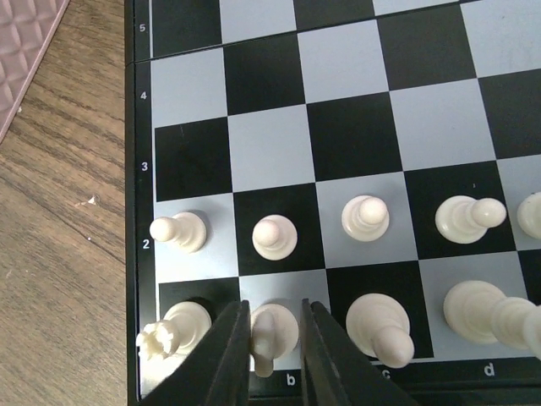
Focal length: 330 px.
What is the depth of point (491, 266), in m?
0.107
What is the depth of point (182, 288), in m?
0.122
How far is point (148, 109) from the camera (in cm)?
13.7
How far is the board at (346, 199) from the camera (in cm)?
12.0
